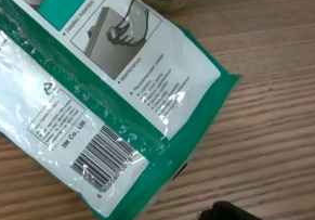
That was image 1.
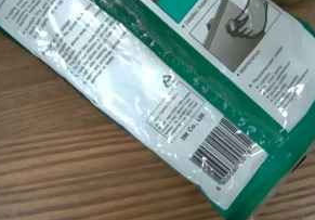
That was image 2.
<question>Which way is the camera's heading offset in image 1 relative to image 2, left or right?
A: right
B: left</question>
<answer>A</answer>
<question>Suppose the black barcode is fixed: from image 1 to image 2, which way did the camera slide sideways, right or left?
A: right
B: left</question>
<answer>B</answer>
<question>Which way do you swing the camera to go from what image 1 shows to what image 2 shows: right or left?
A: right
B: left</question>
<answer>B</answer>
